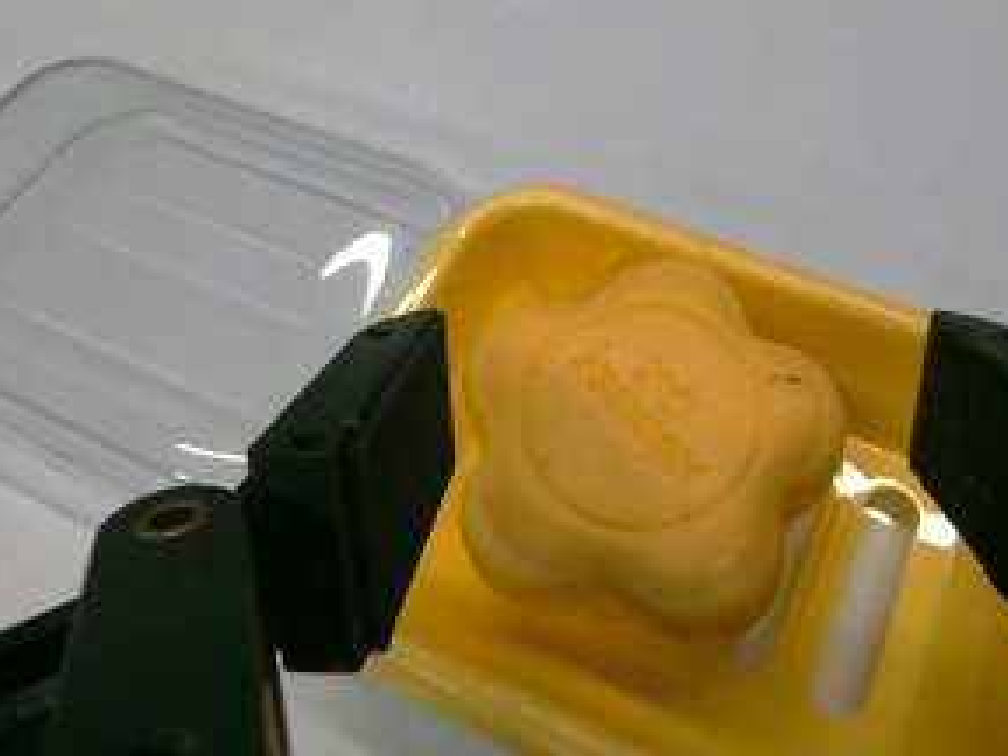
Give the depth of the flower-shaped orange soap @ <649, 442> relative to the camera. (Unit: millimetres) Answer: That's 115 millimetres.
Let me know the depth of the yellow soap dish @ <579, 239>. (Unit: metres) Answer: I'd estimate 0.153 metres.
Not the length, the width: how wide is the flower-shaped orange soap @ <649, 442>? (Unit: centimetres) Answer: It's about 5.9 centimetres across.
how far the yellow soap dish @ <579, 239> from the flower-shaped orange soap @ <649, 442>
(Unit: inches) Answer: Approximately 2.1 inches.
